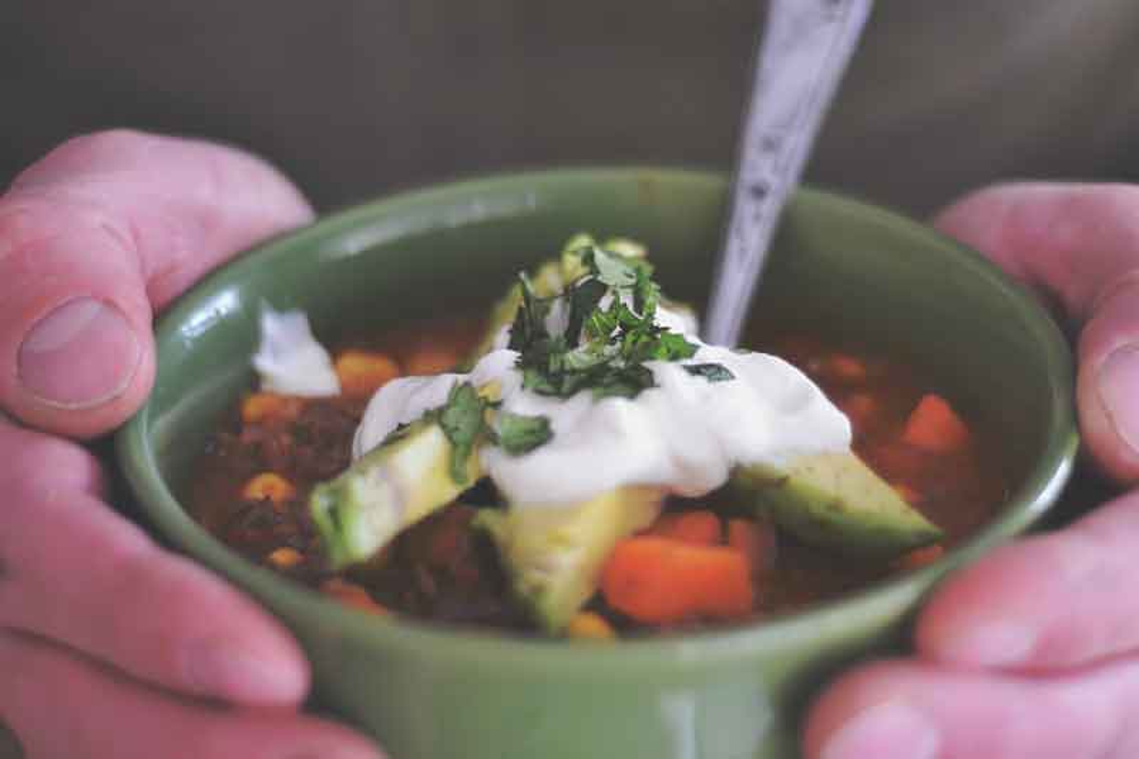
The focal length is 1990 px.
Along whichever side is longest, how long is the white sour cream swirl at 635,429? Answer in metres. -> 0.067 metres
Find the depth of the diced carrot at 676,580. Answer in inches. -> 10.2 inches
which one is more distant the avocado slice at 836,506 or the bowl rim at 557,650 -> the avocado slice
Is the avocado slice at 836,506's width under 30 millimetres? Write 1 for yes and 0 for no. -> 1
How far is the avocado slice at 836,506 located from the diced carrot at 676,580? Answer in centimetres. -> 2.7 centimetres
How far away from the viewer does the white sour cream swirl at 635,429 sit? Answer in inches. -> 10.7 inches
